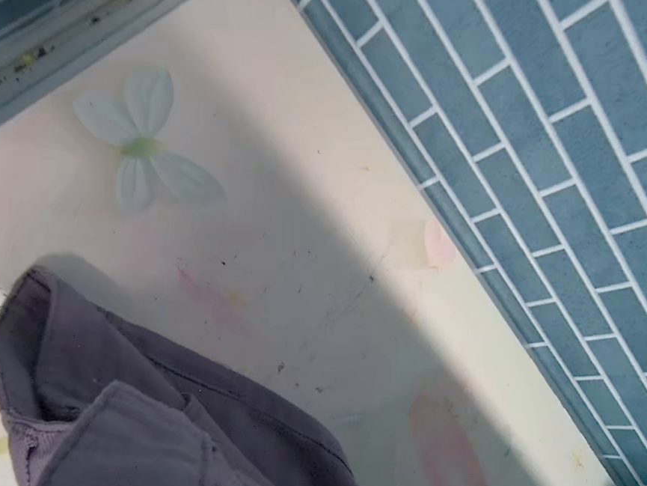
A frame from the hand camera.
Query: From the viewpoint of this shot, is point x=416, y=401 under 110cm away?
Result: Yes
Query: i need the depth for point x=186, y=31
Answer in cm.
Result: 43.5cm
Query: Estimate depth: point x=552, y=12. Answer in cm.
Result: 42.5cm
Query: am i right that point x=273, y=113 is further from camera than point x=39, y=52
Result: Yes
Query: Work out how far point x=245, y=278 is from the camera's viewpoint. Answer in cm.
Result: 40.9cm
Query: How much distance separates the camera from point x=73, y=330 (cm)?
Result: 29.2cm
